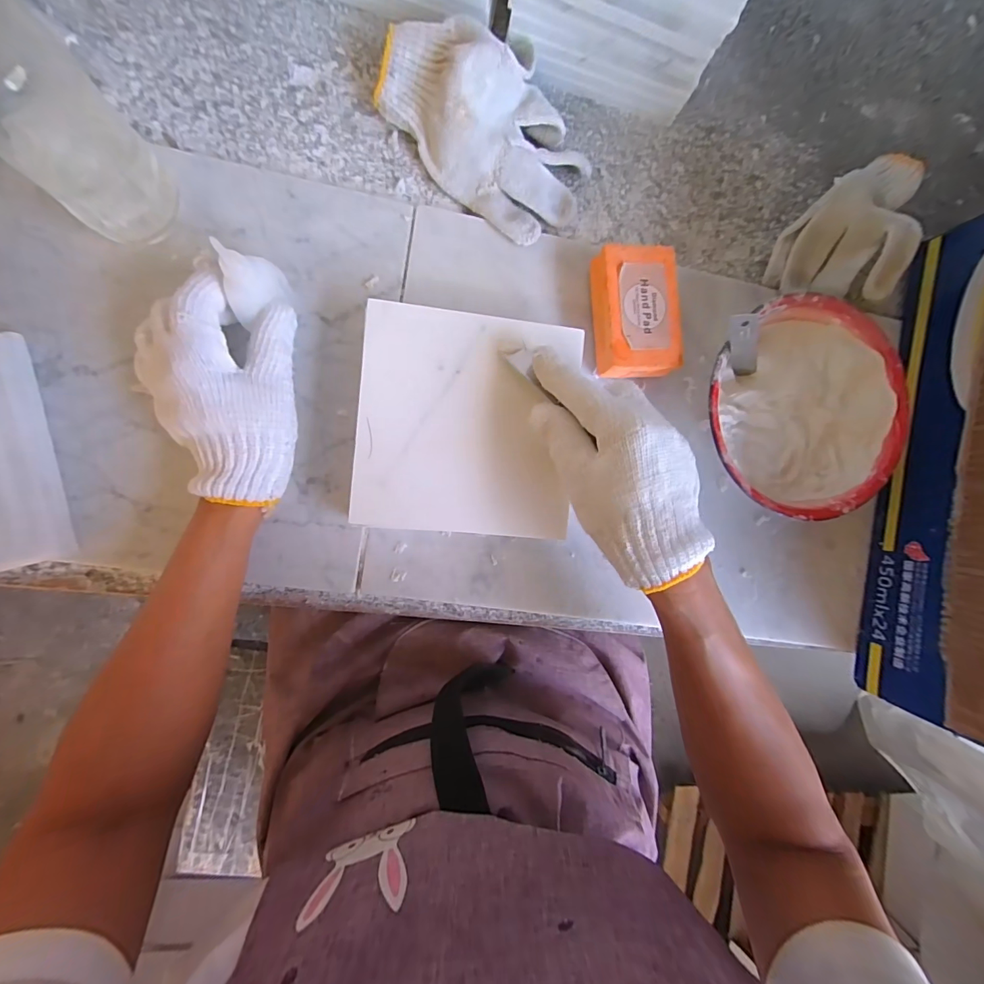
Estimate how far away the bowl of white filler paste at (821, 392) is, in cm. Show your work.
Opposite edges: (809, 293), (809, 520)
Actual size: about 18.5 cm
Size in pixels = 520 - 293 = 227 px
Focal length: about 430 px
Distance = focal length * actual size / size in pixels = 430 * 18.5 / 227 = 35.0 cm
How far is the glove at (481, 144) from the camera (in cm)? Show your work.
Opposite edges: (396, 23), (561, 229)
Actual size: about 20.0 cm
Size in pixels = sqrt((561 - 396)^2 + (229 - 23)^2) = 264 px
Distance = focal length * actual size / size in pixels = 430 * 20.0 / 264 = 32.6 cm
